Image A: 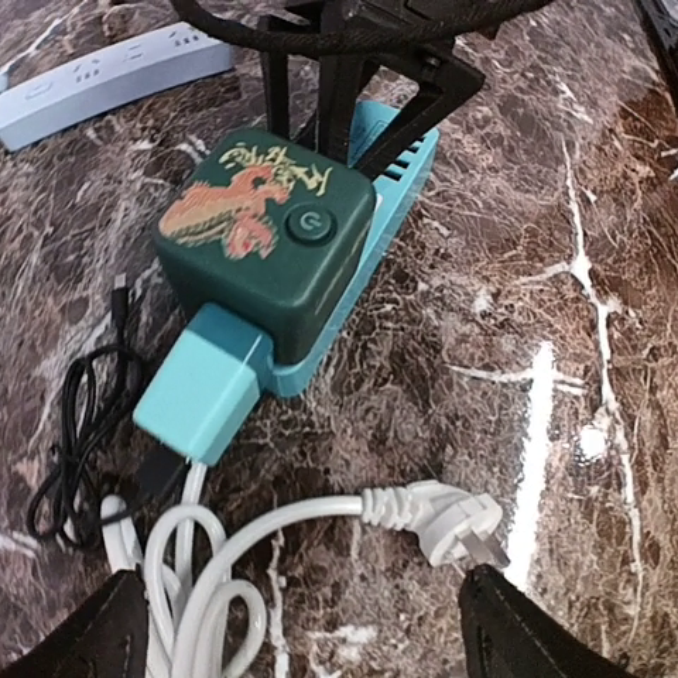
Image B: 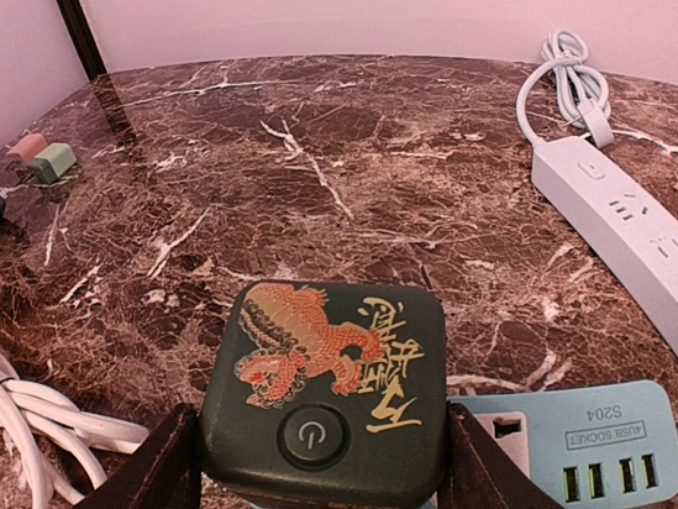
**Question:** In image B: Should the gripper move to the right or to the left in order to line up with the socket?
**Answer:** Right

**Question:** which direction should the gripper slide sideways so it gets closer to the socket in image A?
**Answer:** Left

